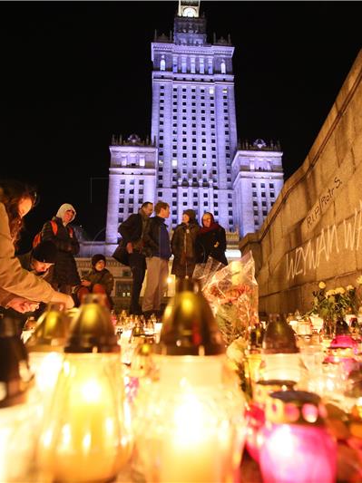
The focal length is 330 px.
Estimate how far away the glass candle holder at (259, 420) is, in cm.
101.6
